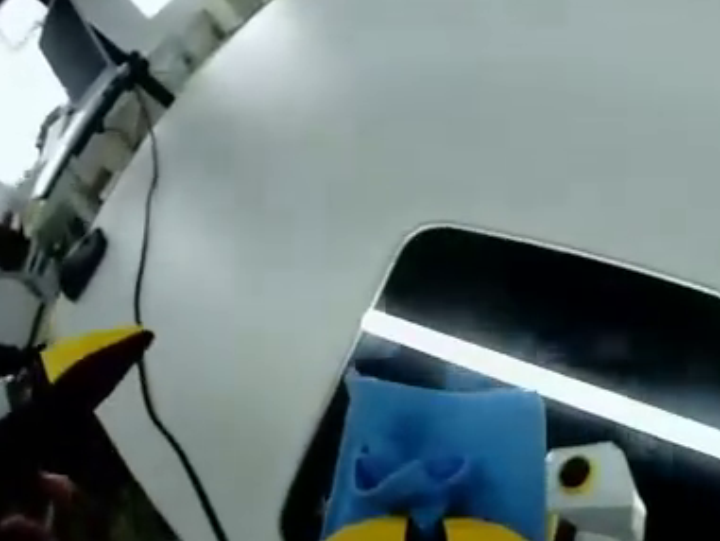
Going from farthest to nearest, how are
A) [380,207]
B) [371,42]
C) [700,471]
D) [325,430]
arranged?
[371,42]
[380,207]
[325,430]
[700,471]

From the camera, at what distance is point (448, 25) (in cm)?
27.5

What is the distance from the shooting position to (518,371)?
12.9 cm

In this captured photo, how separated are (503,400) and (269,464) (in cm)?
11.6

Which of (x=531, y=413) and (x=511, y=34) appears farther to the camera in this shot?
(x=511, y=34)

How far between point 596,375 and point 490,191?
0.097m

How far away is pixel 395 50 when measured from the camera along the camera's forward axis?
0.286 meters

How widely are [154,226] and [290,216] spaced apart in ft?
0.645

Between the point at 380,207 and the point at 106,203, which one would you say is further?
the point at 106,203

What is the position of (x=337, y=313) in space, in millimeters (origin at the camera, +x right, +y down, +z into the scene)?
(-11, 20, 187)

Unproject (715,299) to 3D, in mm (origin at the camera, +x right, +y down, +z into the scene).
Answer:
(126, 4, 101)

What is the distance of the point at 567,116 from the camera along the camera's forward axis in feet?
0.581

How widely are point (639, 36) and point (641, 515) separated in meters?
0.274

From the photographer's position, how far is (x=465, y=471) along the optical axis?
0.102 m

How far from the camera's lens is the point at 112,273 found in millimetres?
370

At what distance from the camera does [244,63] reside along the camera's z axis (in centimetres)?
46.2

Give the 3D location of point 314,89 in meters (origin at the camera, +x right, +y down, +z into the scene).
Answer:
(-0.041, -0.154, 0.312)

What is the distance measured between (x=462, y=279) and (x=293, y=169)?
0.155 metres

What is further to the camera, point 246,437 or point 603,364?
point 246,437

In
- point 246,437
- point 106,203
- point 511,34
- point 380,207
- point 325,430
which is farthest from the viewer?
point 106,203

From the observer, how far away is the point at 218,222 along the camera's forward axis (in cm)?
28.4

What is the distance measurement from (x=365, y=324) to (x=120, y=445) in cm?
22.3

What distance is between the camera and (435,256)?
0.169 meters
